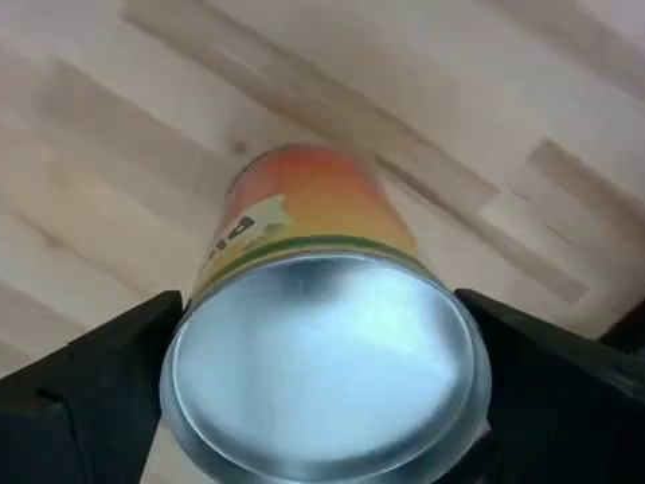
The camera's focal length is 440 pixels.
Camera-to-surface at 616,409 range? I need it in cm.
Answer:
6.5
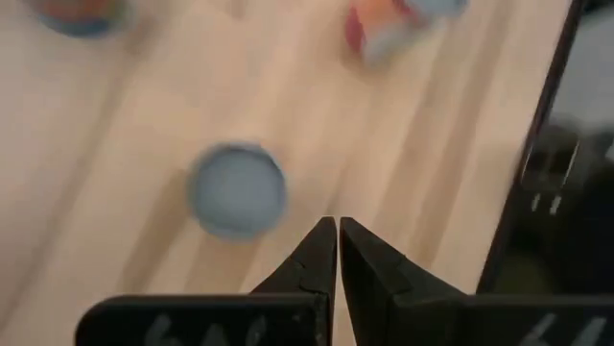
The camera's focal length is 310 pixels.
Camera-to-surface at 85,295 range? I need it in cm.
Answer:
22.6
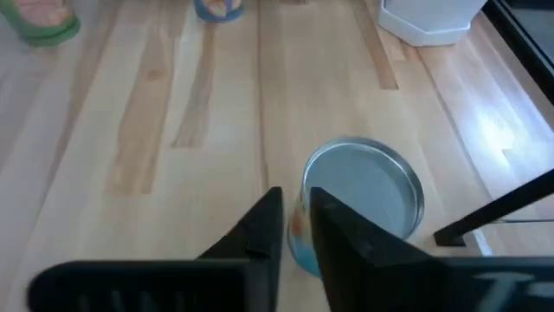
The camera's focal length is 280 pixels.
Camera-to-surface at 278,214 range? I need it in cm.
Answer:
8.3
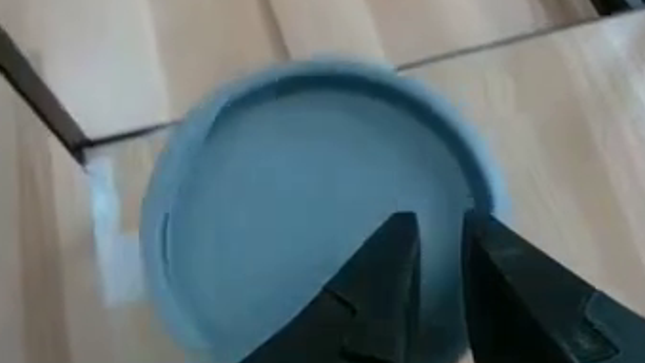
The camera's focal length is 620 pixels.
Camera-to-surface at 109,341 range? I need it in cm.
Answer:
20.9
